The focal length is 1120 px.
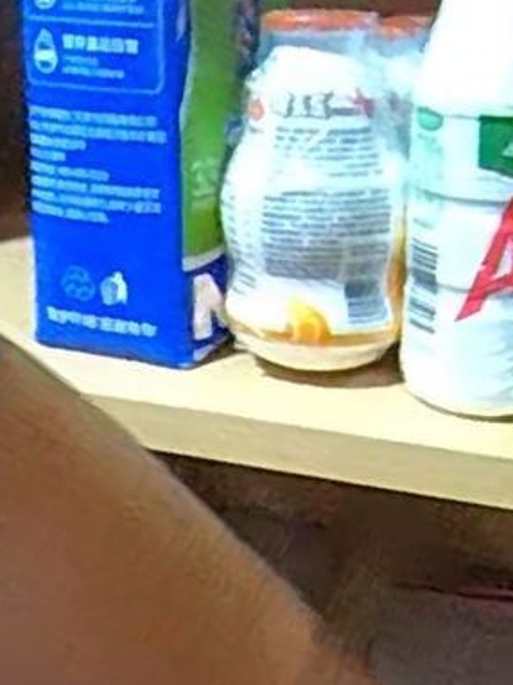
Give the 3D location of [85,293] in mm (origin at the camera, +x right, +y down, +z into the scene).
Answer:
(-55, -16, 364)

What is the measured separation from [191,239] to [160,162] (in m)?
0.027

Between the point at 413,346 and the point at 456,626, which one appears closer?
the point at 413,346

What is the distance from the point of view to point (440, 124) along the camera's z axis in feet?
0.973

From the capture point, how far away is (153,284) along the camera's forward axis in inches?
14.00

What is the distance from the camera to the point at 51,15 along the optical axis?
1.110ft

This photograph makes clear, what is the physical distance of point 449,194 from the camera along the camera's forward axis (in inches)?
11.90

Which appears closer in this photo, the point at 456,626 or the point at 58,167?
the point at 58,167

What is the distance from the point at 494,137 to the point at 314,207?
58 mm

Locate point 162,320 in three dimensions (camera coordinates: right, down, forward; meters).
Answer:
(-0.030, -0.007, 0.360)

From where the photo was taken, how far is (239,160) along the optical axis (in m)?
0.336

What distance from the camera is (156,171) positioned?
1.115ft

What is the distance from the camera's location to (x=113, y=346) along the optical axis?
0.367 meters

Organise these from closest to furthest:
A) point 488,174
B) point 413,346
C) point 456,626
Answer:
point 488,174, point 413,346, point 456,626

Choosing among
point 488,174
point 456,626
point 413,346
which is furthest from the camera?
point 456,626

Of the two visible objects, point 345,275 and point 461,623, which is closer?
point 345,275

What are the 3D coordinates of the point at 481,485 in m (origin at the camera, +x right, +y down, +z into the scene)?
(0.063, 0.040, 0.309)

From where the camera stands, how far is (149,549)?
27.1 centimetres

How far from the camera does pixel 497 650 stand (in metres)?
0.558

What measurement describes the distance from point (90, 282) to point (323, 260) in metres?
0.080

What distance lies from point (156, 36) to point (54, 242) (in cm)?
7.7

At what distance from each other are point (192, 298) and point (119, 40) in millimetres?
82

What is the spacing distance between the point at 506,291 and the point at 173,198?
0.105 metres
